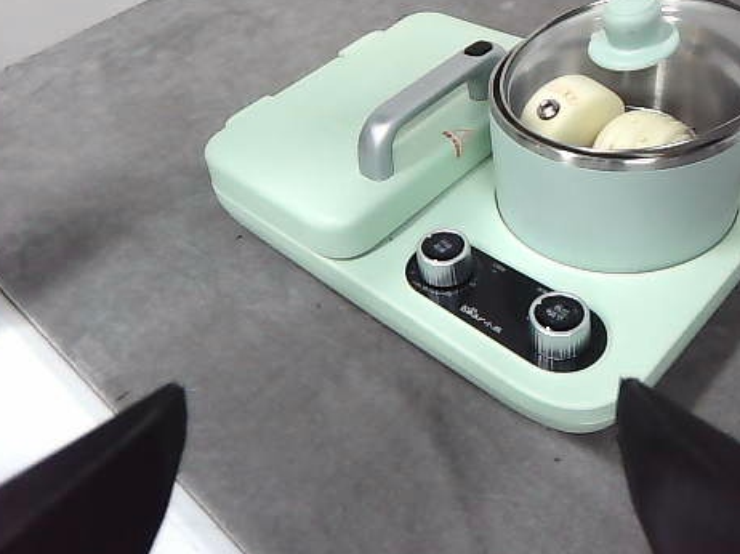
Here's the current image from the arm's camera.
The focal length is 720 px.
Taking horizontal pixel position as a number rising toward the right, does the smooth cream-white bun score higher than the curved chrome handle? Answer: yes
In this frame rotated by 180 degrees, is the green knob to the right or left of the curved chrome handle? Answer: left
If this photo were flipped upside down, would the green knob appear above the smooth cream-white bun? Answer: no
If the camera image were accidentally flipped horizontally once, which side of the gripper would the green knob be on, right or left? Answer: left
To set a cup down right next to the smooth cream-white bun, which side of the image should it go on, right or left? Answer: right
